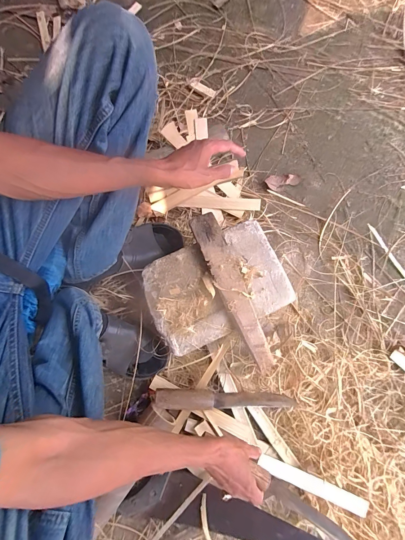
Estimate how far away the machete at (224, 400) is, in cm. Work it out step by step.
Edges: (154, 399), (293, 399)
True size ≈ 29.2 cm
Apparent size = 293 − 154 = 139 px
Focal length ≈ 280 px
Depth = focal length × true size / apparent size = 280 × 29.2 / 139 = 58.8 cm
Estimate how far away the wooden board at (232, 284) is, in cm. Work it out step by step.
Edges: (201, 215), (268, 372)
True size ≈ 34.0 cm
Apparent size = √((268 − 201)² + (372 − 215)²) = 171 px
Depth = focal length × true size / apparent size = 280 × 34.0 / 171 = 55.7 cm
